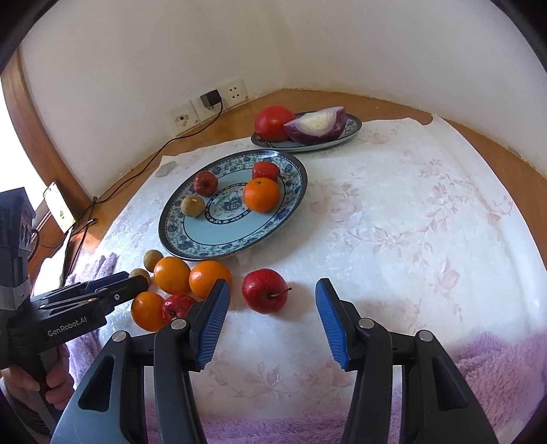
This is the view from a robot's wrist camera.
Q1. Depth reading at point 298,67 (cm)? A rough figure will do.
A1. 52 cm.

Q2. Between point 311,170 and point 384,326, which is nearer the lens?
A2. Point 384,326.

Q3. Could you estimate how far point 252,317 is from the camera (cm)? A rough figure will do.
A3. 14 cm.

